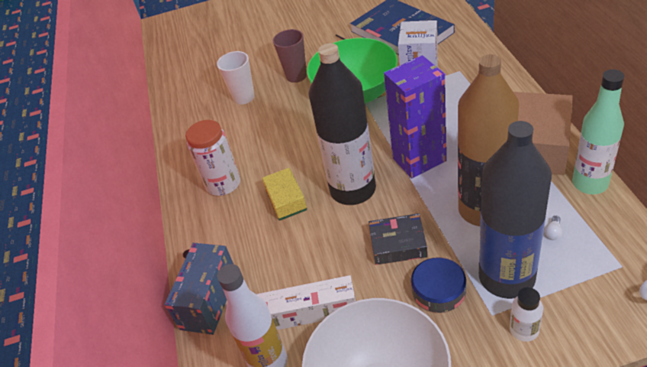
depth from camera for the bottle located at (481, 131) 92.1 cm.
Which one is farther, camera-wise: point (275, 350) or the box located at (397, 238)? The box located at (397, 238).
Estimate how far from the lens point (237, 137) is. 133.6 cm.
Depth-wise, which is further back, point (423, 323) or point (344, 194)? Point (344, 194).
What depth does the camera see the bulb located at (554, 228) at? 101.8 cm.
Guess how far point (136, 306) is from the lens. 85.3 cm.
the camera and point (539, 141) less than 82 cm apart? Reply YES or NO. NO.
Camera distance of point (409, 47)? 114.5 cm.
